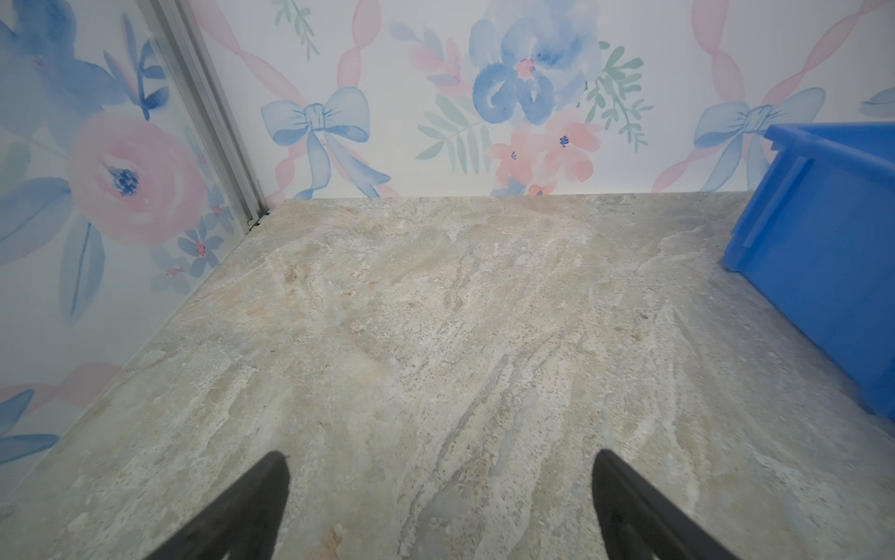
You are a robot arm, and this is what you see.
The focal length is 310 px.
Distance, please: fingertips to the bright blue plastic bin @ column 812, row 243.
Answer:
32.1 centimeters
